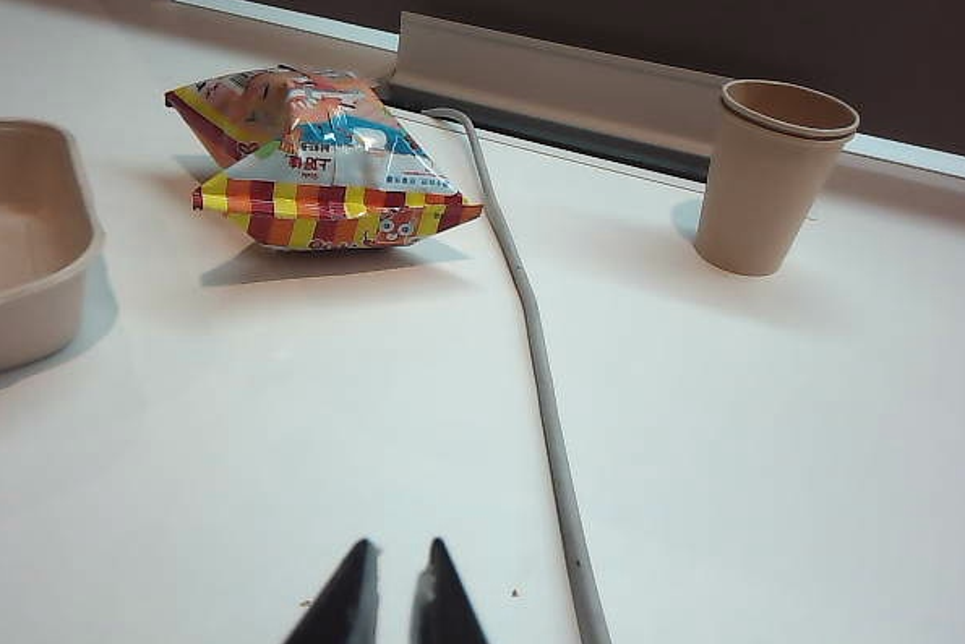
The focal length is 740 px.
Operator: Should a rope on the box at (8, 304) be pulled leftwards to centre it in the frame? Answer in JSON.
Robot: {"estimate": "no"}
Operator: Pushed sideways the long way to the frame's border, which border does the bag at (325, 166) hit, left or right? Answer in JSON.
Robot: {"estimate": "right"}
